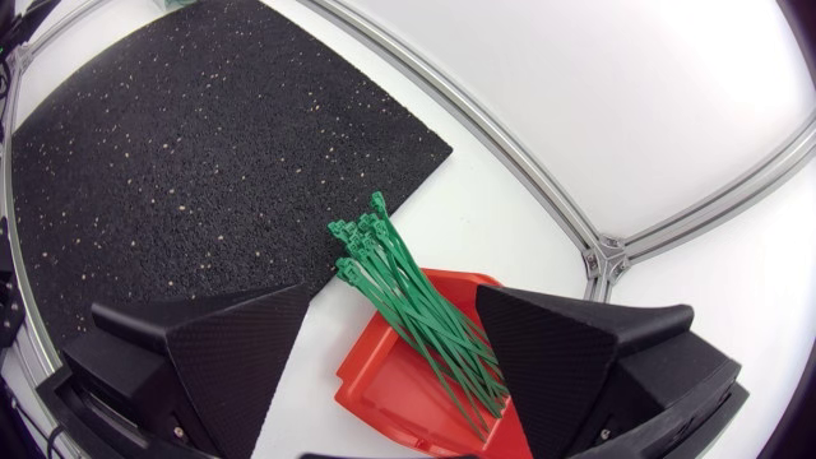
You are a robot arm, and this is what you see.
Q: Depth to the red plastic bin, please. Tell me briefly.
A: The distance from the camera to the red plastic bin is 26.7 cm.
